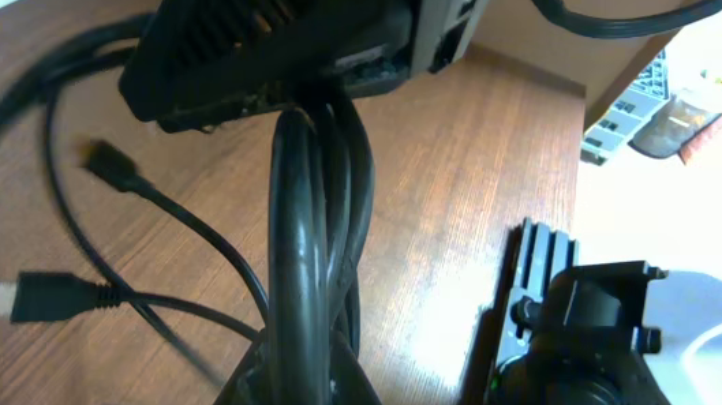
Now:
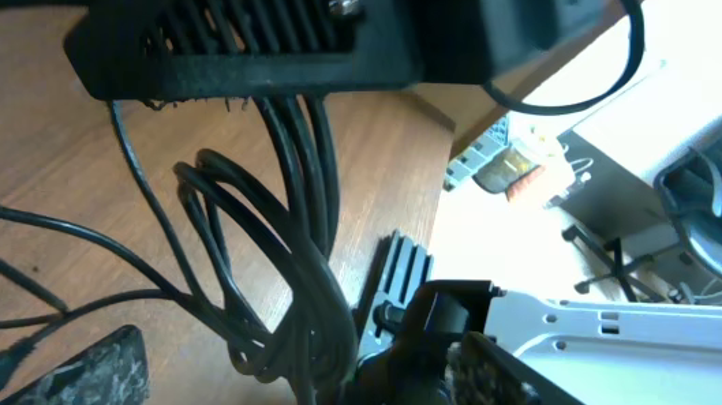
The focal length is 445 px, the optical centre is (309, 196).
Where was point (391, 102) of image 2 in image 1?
[502, 81]
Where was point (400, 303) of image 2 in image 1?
[542, 297]
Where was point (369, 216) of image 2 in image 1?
[493, 206]
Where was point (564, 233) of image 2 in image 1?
out of view
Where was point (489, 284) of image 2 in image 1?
[643, 265]
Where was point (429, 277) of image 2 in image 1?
[574, 264]
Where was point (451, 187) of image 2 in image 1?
[602, 160]
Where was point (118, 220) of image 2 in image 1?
[238, 245]
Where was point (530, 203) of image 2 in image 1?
[714, 162]
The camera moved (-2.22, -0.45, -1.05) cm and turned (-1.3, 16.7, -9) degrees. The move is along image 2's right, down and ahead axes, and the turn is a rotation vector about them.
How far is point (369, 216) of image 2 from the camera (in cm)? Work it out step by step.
In image 1: (493, 206)
Lens distortion: small
With the camera's turn undone = (493, 206) rotated by (1.3, -16.7, 9) degrees = (352, 212)
Shift in x = 352 - 369 = -17 px
Pixels from centre = 352 - 309 = 43 px
Depth = (focal length * move right - pixels from centre * move ahead) / shift = (445 * (-2.22) - 43 * (-1.05)) / (-17) = (-987.9 - (-45.15)) / (-17) = -942.75 / (-17) = 55.5 cm
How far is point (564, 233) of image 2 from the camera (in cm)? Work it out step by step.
In image 1: out of view, so can't triangulate
Depth by eye ≈ 255.6 cm
